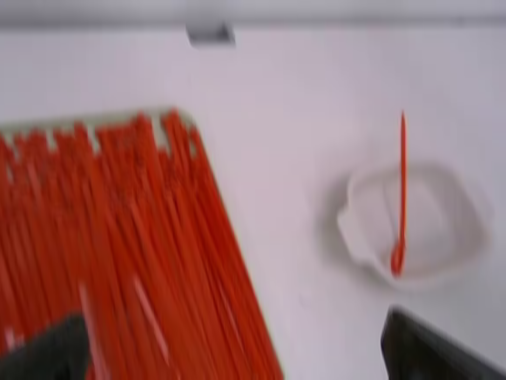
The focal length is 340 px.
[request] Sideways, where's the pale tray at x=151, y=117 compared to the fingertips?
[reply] left by 9.3 cm
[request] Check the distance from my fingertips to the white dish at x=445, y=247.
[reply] 43.2 cm
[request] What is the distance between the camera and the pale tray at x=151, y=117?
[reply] 37.4 cm
